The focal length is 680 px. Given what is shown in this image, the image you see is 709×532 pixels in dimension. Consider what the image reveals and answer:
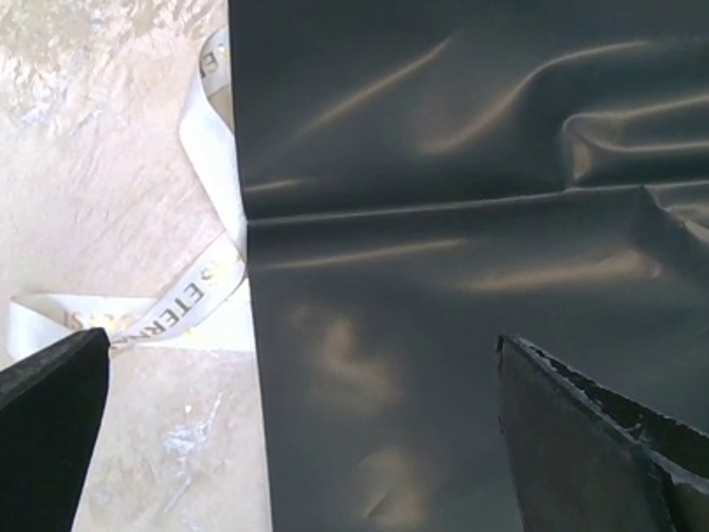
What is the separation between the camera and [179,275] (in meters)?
0.347

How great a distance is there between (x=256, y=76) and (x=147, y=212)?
8.9 cm

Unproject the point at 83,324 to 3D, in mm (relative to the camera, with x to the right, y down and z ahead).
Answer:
(-142, 30, 353)

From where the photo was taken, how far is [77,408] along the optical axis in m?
0.128

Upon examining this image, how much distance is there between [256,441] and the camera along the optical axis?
0.348m

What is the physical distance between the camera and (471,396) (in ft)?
1.085

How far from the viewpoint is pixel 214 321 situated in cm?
34.5

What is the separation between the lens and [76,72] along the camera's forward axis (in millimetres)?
345

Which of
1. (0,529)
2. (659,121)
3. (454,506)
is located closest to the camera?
(0,529)

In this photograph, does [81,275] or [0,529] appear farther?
[81,275]

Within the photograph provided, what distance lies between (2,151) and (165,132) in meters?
0.092

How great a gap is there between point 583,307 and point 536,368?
21.2 cm

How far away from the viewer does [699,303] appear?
0.315 metres

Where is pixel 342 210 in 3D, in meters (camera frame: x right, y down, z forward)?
(-0.006, -0.027, 0.331)

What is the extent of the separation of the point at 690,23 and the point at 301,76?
7.11 inches

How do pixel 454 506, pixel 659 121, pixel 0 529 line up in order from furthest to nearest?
1. pixel 454 506
2. pixel 659 121
3. pixel 0 529

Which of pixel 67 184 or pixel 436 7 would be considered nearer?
pixel 436 7

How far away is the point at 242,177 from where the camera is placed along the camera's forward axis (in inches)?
13.11

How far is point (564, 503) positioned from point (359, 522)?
253mm

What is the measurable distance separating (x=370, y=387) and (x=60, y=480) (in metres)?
0.225

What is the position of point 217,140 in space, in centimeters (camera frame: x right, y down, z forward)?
(-6.8, -6.2, 33.6)

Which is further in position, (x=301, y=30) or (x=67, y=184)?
(x=67, y=184)

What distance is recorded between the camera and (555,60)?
12.38 inches
